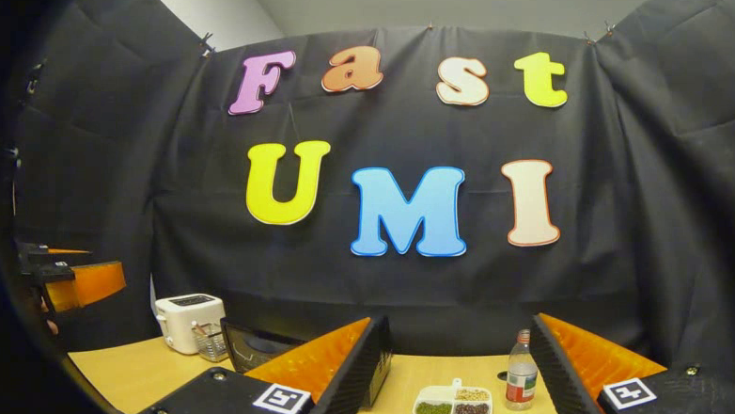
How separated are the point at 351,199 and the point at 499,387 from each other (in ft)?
2.364

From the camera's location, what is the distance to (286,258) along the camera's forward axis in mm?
968

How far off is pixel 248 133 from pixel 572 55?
136.5 cm

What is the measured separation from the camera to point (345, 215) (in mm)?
936

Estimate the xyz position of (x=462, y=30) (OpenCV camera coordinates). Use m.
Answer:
(0.342, -0.828, 1.010)

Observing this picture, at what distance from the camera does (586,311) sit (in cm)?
66.2

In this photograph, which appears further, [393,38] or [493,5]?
[493,5]

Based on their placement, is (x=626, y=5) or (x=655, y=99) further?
(x=626, y=5)

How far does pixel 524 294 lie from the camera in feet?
2.420

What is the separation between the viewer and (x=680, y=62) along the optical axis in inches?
16.70

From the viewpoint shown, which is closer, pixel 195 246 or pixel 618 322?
pixel 618 322

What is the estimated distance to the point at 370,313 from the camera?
2.801ft

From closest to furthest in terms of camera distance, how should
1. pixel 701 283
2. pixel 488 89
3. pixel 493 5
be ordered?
pixel 701 283, pixel 488 89, pixel 493 5

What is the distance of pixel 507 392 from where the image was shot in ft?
1.427

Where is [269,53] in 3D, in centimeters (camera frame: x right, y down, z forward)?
(-49.6, -75.5, 116.1)

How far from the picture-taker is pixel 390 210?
2.916ft

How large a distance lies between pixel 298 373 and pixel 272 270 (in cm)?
94.1

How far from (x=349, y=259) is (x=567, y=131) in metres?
0.845

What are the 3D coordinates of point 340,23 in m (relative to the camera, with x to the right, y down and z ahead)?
(-0.401, -1.999, 2.472)

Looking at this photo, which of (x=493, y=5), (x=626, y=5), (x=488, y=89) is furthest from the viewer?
(x=493, y=5)

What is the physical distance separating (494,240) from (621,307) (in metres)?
0.482

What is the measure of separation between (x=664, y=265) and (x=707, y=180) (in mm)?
291

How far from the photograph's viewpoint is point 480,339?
0.745m
